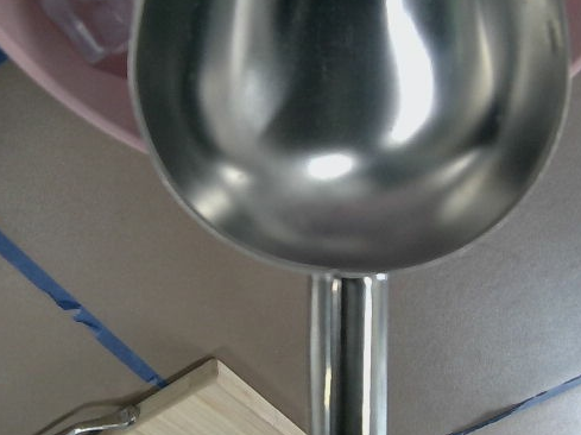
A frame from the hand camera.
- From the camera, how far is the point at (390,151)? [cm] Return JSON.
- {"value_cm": 11}
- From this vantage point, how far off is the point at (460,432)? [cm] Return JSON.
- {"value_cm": 43}
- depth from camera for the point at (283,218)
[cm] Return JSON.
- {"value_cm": 11}
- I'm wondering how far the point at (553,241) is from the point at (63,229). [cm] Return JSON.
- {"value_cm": 28}
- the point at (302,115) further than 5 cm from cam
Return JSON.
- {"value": true}
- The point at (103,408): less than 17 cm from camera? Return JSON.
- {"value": false}
